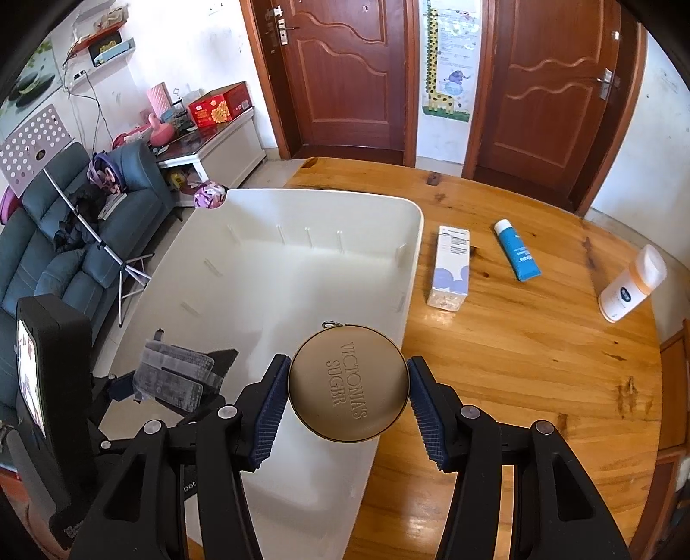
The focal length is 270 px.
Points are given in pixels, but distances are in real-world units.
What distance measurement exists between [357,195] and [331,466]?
243 millimetres

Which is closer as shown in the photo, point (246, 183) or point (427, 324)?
point (427, 324)

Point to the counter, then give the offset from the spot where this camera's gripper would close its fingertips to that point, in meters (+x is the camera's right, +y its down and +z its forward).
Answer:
(517, 366), offset (0.166, 0.036, 0.088)

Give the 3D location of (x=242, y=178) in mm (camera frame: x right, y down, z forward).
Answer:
(-679, -739, 1473)

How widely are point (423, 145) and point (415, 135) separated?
0.078 m

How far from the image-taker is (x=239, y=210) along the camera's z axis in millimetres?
284

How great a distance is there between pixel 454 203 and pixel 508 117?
1377 mm

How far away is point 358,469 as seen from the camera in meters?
0.188

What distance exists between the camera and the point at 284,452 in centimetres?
20.1

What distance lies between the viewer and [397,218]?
0.780 feet

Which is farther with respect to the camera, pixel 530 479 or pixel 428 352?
pixel 428 352

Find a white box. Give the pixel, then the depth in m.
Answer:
(451, 267), 0.241 m

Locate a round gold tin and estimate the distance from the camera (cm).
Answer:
[348,390], 10.3 cm

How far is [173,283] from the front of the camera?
23.8 centimetres

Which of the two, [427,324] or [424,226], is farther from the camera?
[424,226]

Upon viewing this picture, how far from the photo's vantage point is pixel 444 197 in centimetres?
34.3

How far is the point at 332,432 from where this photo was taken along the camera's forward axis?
100 millimetres

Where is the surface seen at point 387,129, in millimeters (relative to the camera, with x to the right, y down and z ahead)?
(245, -1050, 1436)

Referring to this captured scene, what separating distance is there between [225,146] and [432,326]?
5.031 ft

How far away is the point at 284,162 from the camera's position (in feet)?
5.266
